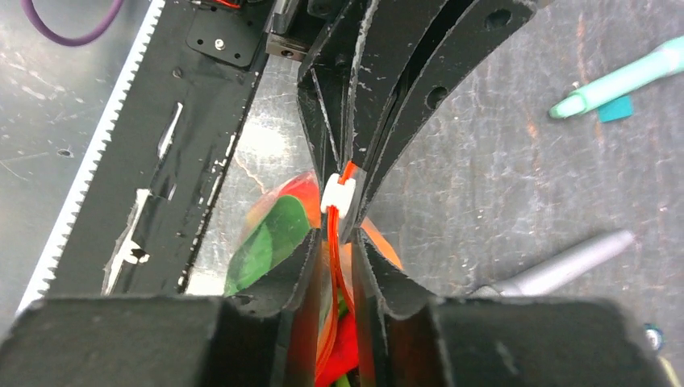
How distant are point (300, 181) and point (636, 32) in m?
0.56

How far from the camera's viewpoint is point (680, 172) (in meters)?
0.48

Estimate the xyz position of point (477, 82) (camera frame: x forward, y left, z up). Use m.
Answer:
(0.430, -0.170, 0.139)

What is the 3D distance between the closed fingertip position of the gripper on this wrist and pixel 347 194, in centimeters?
1.8

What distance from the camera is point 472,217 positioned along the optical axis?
0.41 meters

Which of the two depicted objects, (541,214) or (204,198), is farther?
(541,214)

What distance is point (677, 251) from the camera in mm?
464

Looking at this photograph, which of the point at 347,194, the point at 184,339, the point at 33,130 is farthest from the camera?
the point at 33,130

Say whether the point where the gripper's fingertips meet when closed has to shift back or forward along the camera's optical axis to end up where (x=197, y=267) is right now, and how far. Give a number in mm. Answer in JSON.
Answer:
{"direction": "forward", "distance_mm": 203}

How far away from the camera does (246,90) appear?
1.230ft

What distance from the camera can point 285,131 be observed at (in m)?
0.38

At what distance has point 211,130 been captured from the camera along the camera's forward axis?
36.4 cm

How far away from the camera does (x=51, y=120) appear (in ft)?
1.10

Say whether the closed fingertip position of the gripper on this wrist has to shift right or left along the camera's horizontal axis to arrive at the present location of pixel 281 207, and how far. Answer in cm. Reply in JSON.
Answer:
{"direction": "left", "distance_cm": 3.1}

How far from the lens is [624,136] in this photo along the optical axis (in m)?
0.46

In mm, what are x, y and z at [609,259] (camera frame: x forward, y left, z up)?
(443, -345, -83)

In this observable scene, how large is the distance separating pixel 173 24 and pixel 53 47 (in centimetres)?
11.5

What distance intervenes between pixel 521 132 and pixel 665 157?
222 mm

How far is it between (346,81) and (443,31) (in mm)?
54

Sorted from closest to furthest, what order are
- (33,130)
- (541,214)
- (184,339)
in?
1. (184,339)
2. (33,130)
3. (541,214)

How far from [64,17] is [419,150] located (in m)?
0.39

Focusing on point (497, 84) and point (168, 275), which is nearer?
point (168, 275)

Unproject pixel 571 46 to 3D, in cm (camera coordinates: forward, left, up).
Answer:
(46.1, -30.9, 19.8)

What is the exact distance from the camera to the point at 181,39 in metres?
0.36

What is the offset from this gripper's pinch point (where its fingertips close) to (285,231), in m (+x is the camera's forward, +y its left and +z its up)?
(0.038, 0.028, -0.003)

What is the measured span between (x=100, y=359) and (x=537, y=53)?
541 mm

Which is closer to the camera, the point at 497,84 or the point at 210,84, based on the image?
the point at 210,84
